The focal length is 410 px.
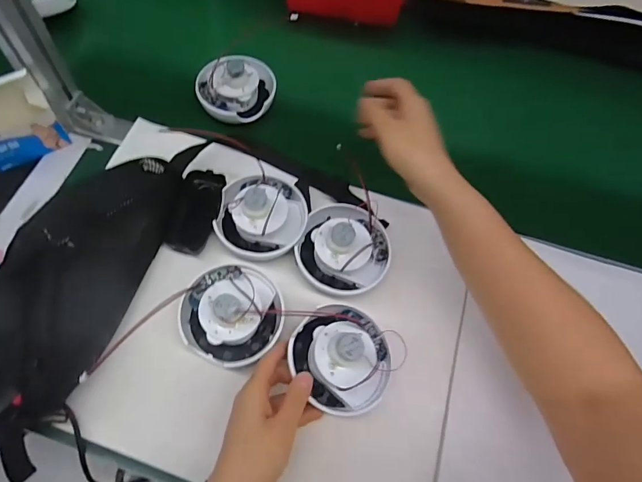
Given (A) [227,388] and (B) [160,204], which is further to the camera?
(B) [160,204]

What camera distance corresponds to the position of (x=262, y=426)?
0.35m

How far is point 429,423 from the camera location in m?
0.44

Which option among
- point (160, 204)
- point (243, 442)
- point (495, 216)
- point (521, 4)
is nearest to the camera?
point (243, 442)

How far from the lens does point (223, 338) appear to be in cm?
40.4

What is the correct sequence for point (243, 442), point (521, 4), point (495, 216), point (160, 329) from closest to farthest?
point (243, 442)
point (495, 216)
point (160, 329)
point (521, 4)

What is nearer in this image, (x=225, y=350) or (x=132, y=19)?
(x=225, y=350)

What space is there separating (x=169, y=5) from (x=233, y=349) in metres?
0.67

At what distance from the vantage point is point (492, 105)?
126.4 cm

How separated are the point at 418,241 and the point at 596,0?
0.59 meters

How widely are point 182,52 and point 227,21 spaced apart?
10.8 cm

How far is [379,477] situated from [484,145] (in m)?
1.16

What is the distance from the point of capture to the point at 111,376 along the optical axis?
0.41 meters

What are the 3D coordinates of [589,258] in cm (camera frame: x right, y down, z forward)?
(33.1, 2.2, 53.7)

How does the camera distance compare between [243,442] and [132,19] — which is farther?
[132,19]

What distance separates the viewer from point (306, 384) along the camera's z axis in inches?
15.01

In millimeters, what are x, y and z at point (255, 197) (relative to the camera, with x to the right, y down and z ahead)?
(-73, -48, 448)

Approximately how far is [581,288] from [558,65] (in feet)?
2.66

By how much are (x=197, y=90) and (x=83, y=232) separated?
268 millimetres

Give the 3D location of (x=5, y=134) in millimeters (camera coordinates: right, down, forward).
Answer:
(-383, -129, 467)

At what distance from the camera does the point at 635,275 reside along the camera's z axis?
51.5cm

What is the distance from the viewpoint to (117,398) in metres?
0.41

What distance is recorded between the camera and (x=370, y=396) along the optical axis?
1.365 ft
